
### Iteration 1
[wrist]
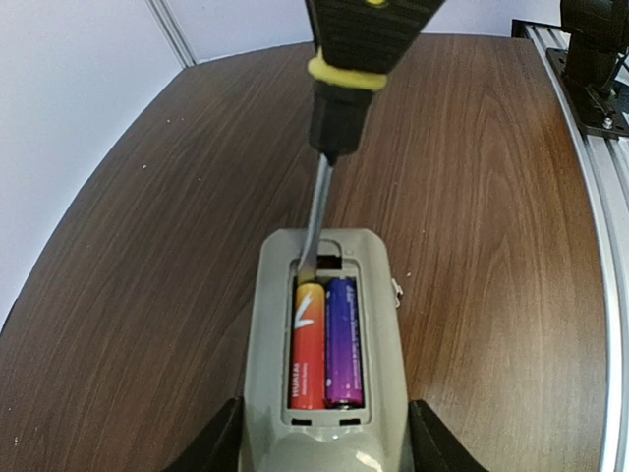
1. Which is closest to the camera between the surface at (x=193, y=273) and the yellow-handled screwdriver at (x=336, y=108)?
The yellow-handled screwdriver at (x=336, y=108), it seems.
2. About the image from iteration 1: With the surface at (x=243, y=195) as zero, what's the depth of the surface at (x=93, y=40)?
Around 0.115 metres, I think.

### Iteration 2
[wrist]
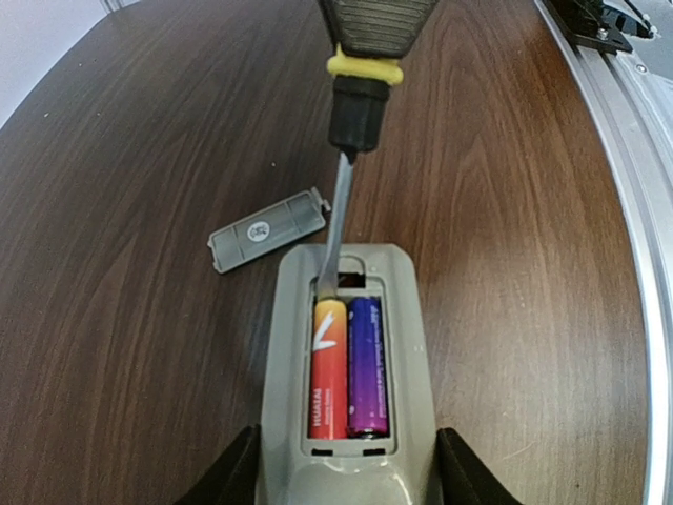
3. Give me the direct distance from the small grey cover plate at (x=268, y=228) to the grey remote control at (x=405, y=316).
That's roughly 0.088 metres.
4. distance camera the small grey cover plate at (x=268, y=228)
I'd say 0.167 metres.
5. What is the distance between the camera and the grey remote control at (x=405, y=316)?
It's 0.108 metres away.

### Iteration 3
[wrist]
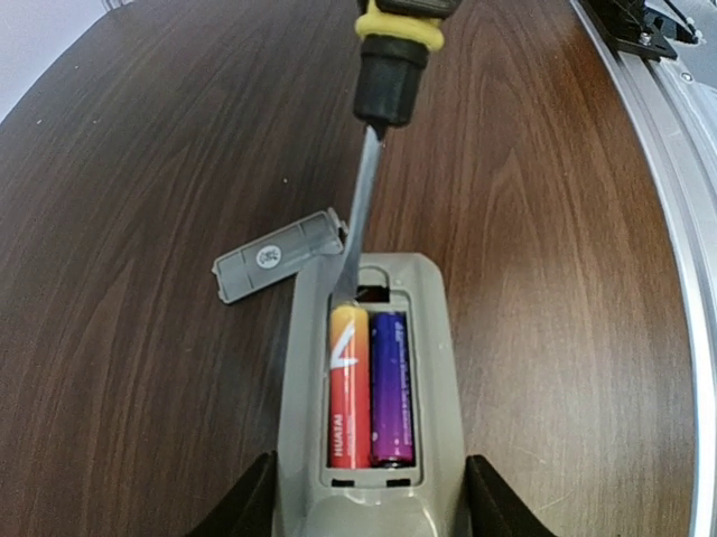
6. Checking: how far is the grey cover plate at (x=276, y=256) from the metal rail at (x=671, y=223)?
~0.195 metres
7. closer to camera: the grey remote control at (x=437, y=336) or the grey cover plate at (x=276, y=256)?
That would be the grey remote control.
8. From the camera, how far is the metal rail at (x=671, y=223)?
Estimated at 0.148 metres.
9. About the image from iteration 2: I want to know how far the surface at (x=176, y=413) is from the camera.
About 0.133 metres from the camera.
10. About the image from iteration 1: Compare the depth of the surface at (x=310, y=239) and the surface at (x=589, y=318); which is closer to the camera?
the surface at (x=310, y=239)

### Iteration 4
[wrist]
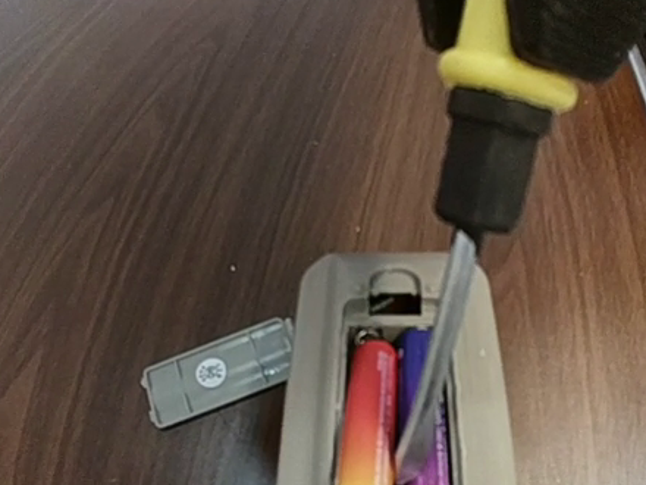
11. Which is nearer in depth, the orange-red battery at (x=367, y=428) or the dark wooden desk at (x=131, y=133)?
It's the orange-red battery.

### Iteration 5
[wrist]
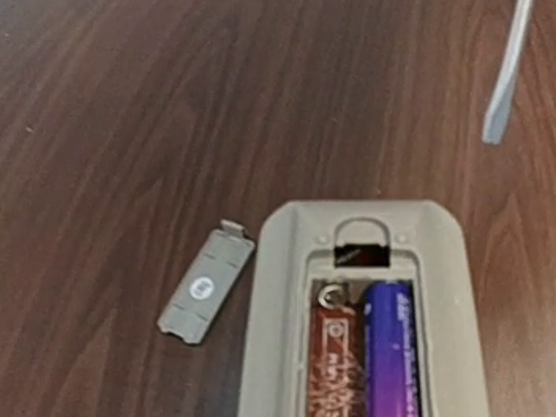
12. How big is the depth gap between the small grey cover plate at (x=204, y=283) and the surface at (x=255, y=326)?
It's 0.139 metres farther away.

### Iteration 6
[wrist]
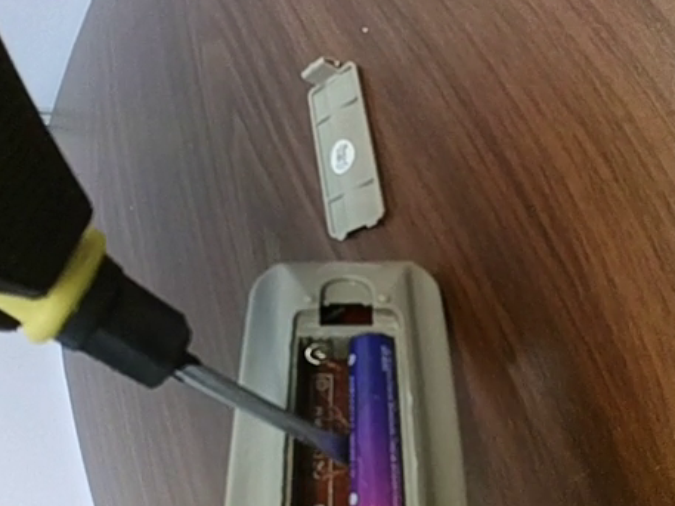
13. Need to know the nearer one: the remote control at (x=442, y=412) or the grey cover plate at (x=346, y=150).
Going with the remote control.
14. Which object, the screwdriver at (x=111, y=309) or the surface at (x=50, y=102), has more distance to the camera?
My answer is the surface at (x=50, y=102).
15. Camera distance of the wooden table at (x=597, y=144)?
Roughly 0.102 metres from the viewpoint.
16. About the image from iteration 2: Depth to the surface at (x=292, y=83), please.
The camera is 0.224 metres from the surface at (x=292, y=83).
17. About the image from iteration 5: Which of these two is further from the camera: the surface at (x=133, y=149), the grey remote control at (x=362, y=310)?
The more distant is the surface at (x=133, y=149).
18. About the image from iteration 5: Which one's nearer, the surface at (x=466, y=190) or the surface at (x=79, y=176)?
It's the surface at (x=466, y=190).
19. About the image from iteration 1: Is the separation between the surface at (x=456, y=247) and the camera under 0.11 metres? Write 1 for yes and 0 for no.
0
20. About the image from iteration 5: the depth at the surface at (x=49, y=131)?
I'd estimate 0.352 metres.
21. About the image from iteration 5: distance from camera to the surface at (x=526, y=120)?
It's 0.262 metres away.
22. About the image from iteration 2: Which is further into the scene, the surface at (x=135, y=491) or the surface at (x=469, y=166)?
I think the surface at (x=469, y=166).
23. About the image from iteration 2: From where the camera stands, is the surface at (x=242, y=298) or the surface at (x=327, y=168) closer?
The closer one is the surface at (x=242, y=298).
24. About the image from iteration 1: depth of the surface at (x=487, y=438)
I'd say 0.160 metres.
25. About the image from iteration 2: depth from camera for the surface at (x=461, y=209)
0.161 metres, roughly.
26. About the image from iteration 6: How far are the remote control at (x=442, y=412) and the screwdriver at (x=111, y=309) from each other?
Around 0.068 metres, point to point.
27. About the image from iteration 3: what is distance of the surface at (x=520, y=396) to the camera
Approximately 0.124 metres.
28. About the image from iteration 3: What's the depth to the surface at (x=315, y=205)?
Approximately 0.171 metres.
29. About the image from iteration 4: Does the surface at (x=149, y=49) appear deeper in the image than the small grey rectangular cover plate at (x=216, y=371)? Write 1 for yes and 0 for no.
1
